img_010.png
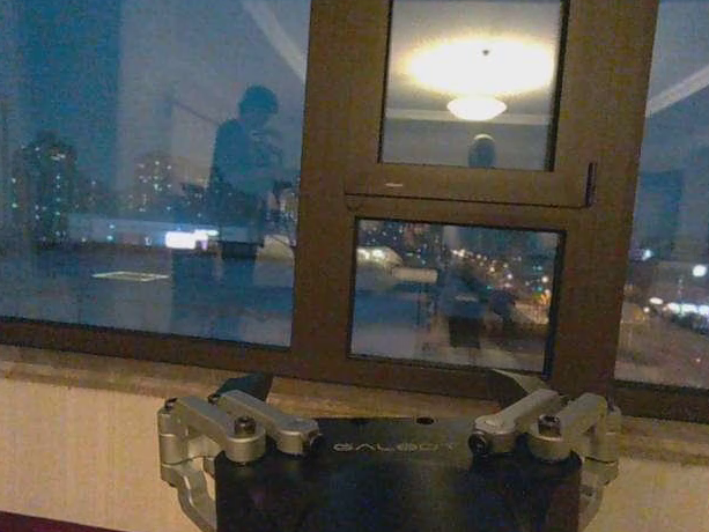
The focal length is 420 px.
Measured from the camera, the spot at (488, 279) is 75.6 centimetres away.
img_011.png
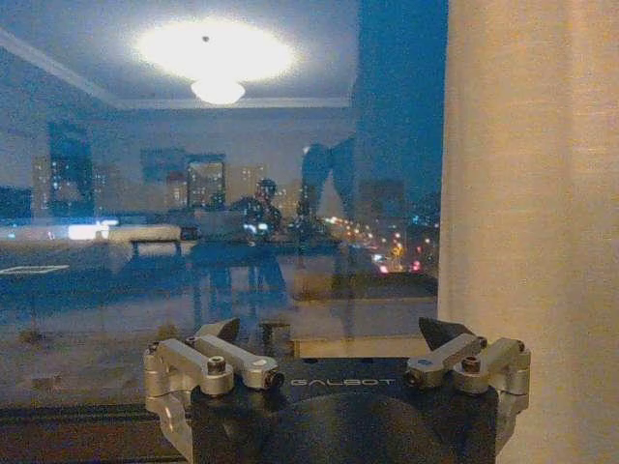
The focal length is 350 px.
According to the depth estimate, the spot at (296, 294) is 65.5 centimetres from the camera.
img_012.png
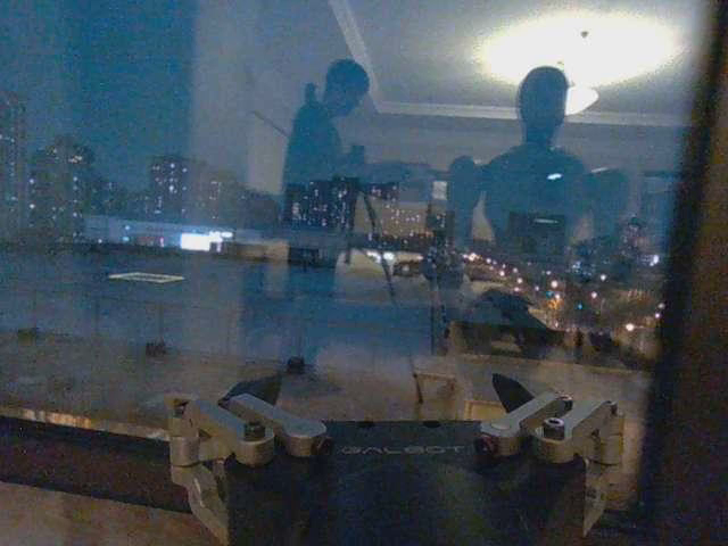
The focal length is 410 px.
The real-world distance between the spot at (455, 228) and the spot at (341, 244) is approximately 17.6 centimetres.
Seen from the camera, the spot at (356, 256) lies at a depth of 65.0 centimetres.
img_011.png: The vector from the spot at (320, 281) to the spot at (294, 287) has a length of 5.0 centimetres.
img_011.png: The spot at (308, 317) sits 66.2 centimetres from the camera.
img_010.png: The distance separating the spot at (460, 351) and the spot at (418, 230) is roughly 22.8 centimetres.
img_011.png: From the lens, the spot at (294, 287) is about 65.5 centimetres away.
